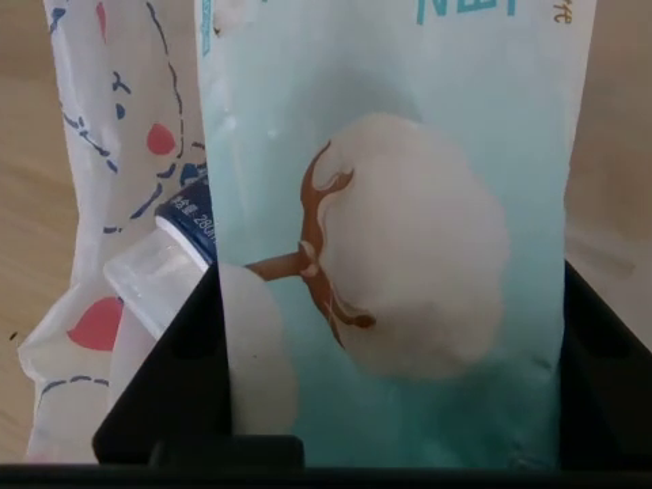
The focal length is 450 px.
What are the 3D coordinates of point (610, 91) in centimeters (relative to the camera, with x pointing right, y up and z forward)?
(10.7, 5.8, 15.9)

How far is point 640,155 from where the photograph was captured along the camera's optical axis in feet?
0.49

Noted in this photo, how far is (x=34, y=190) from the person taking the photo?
250mm

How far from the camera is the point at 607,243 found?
147 millimetres

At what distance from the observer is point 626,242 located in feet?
0.47

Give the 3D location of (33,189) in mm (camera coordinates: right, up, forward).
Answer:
(-161, 30, 251)

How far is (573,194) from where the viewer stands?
0.16m

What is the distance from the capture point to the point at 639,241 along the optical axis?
0.466 ft

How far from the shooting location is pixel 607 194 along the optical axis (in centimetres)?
15.5

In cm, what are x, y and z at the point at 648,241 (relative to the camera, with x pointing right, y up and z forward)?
(10.7, 0.1, 14.0)

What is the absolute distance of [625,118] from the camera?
0.16 m

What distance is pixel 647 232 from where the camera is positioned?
14.1 cm
